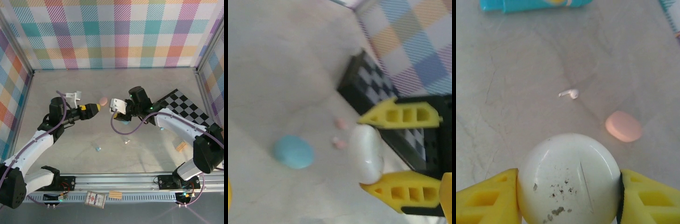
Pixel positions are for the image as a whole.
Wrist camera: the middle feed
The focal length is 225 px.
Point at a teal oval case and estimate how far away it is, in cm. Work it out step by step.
Position in the image: (293, 152)
Endpoints: (277, 141), (311, 163)
Apparent size = √((311 - 277)² + (163 - 141)²) = 40 px
Physical size ≈ 6.2 cm
Depth = focal length · physical size / apparent size = 225 · 6.2 / 40 = 34.9 cm
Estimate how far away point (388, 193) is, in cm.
17.8
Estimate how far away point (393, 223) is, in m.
0.446
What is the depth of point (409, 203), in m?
0.173
